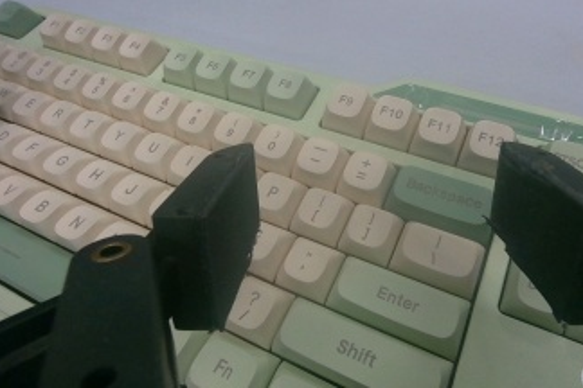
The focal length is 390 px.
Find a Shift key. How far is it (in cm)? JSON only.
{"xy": [358, 349], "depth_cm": 10.9}
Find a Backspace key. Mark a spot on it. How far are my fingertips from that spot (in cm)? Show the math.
Where the fingertips would meet: at (379, 195), depth: about 11.2 cm
Backspace key: at (436, 198), depth: about 13.0 cm
Ahead = object depth - fingertip depth = 13.0 - 11.2 = 1.8 cm
Right of the fingertips: about 2.0 cm
Down from the fingertips: about 0.2 cm
Distance = sqrt(ahead^2 + right^2 + down^2) = sqrt(1.8^2 + 2.0^2 + 0.2^2) = 2.7 cm
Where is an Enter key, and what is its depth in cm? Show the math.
Position in the image: (398, 299)
Opposite edges: (337, 277), (463, 333)
Apparent span = sqrt((463 - 337)^2 + (333 - 277)^2) = 138 px
Actual span: about 4.0 cm
Distance = focal length * actual span / apparent span = 390 * 4.0 / 138 = 11.3 cm
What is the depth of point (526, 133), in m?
0.147
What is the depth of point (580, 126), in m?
0.148
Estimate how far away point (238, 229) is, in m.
0.082
